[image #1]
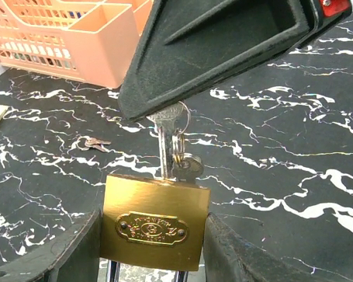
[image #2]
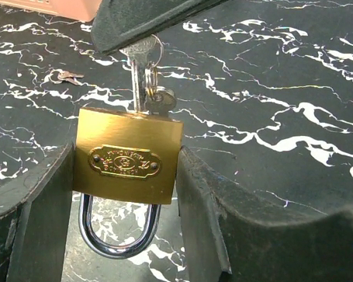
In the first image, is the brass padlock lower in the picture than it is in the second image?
yes
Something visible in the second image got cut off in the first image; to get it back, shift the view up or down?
down
